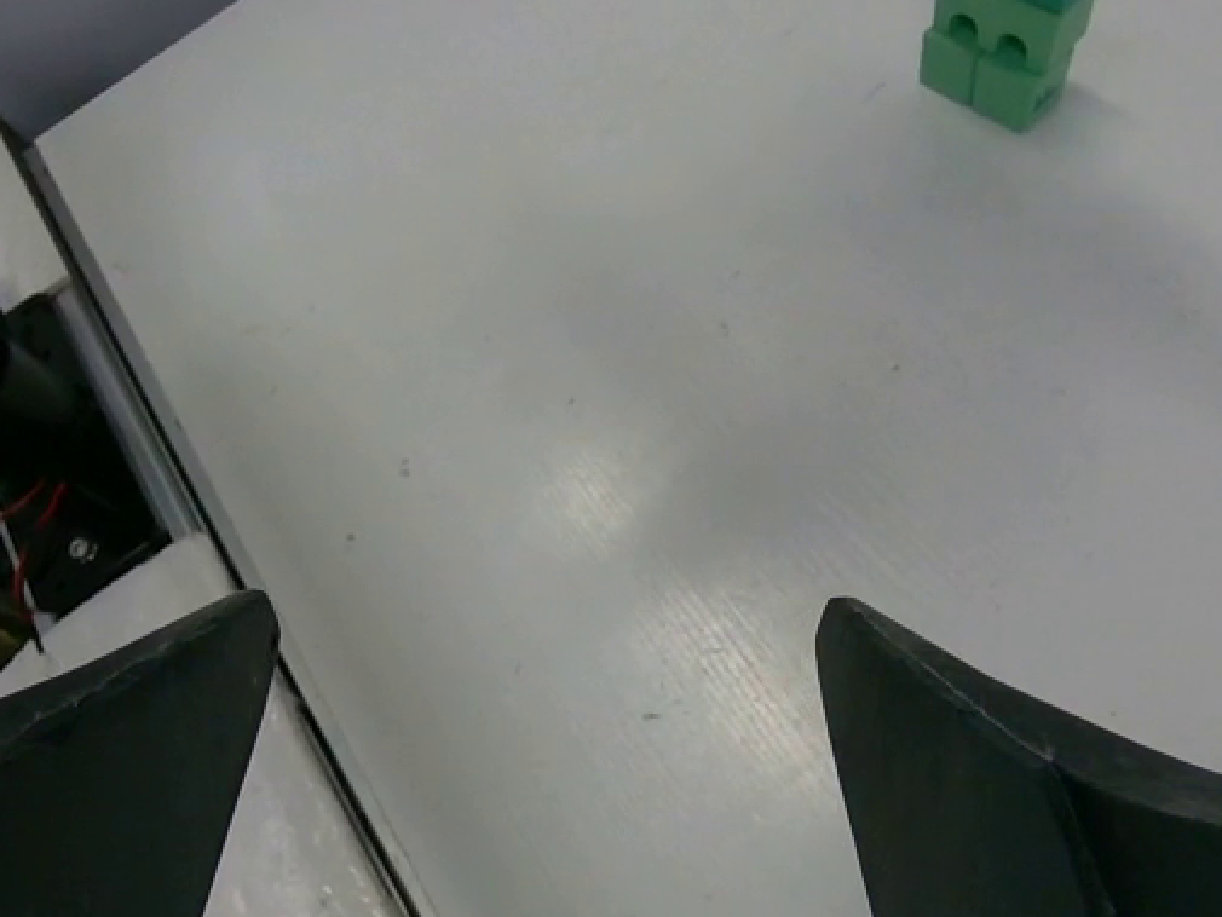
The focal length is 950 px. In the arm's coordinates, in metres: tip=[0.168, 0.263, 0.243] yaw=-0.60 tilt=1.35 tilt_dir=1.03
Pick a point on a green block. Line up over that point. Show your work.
Green block: pixel (1010, 30)
Spot straight below the gripper: (722, 826)
Error right in the picture ~ 0.150 m
Error up in the picture ~ 0.314 m
Picture right, in the arm's axes = (cos(yaw), sin(yaw)) = (cos(-0.60), sin(-0.60)) = (0.825, -0.565)
Picture up, in the arm's axes = (-sin(yaw), cos(yaw)) = (0.565, 0.825)
Move = error right * picture right + error up * picture up = 0.150 * (0.825, -0.565) + 0.314 * (0.565, 0.825) = (0.301, 0.174) m
Goal = tip + move = (0.168, 0.263) + (0.301, 0.174) = (0.469, 0.437) m
Distance to move = sqrt(0.301**2 + 0.174**2) = 0.348 m
Lined up already (within 0.02 m)? 0.348 >= 0.02, so no
